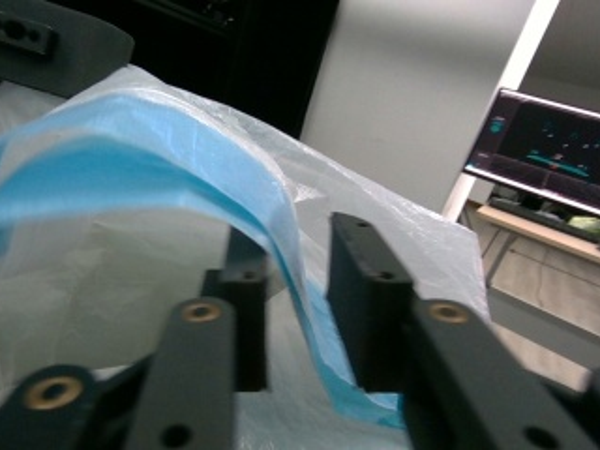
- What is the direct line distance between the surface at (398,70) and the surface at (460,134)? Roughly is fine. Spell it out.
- thirty-seven centimetres
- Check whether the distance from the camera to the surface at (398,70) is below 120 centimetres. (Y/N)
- N
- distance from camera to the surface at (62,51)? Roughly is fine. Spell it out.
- eleven centimetres
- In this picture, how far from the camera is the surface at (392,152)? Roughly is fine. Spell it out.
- one hundred eighty-two centimetres
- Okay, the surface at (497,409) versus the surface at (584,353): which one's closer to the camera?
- the surface at (497,409)
